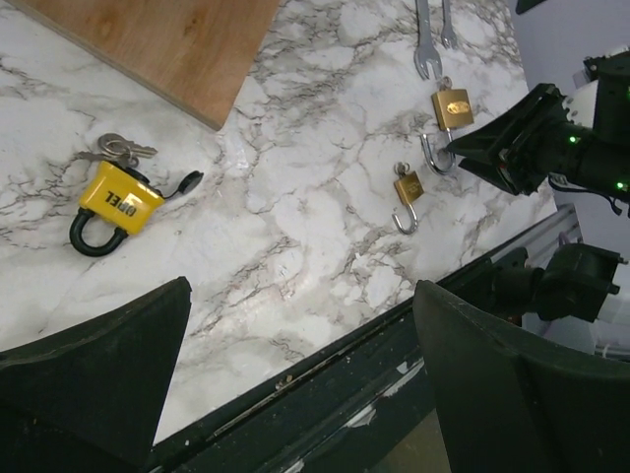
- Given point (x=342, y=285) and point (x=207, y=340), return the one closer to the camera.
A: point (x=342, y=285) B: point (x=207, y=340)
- B
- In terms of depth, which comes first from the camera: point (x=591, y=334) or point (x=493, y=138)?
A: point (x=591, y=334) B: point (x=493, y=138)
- B
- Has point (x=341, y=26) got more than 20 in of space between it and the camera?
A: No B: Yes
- A
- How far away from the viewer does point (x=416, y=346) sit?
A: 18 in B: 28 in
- A
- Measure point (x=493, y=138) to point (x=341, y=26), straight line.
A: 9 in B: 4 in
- A
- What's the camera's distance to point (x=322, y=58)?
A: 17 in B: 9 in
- A
